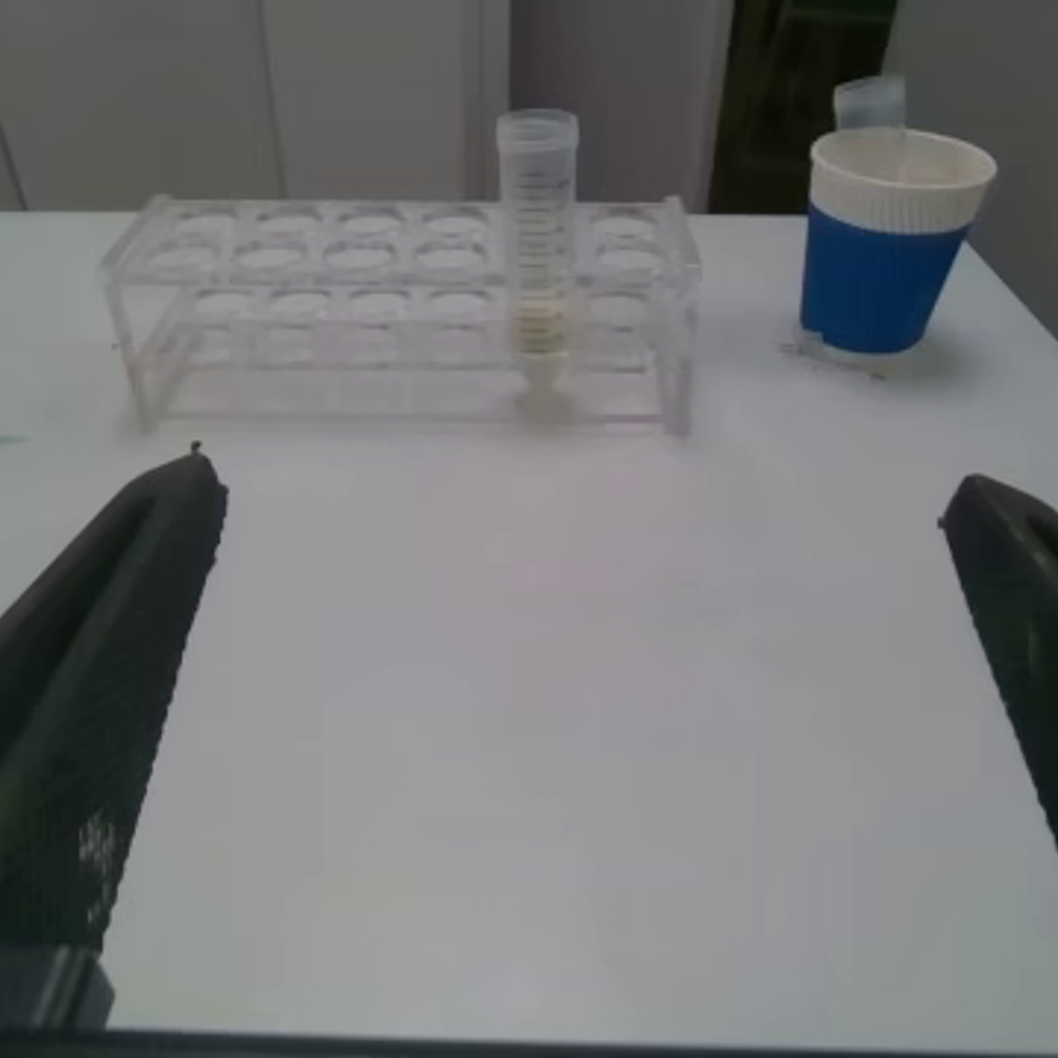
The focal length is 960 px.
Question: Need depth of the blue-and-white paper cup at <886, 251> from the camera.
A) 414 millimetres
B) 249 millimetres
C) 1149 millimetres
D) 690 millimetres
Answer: A

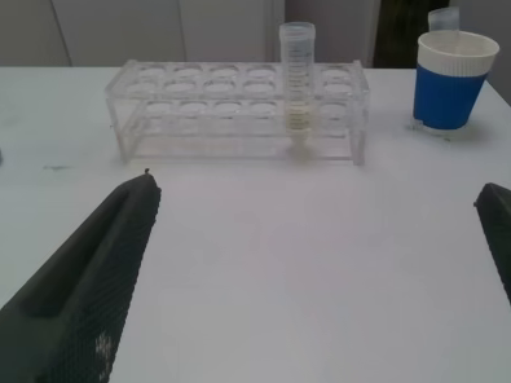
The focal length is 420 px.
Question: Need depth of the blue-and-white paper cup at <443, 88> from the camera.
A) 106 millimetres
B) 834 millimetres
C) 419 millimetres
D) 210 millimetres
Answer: C

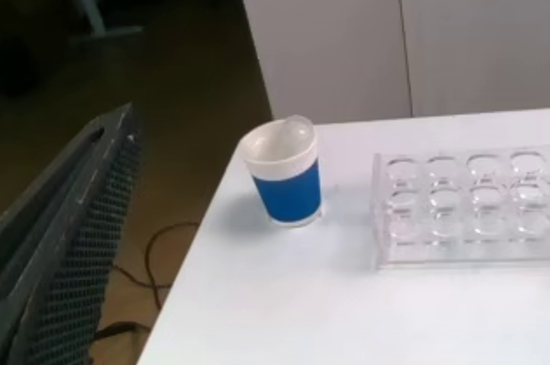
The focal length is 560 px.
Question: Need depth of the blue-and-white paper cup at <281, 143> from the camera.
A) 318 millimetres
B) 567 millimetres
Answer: B

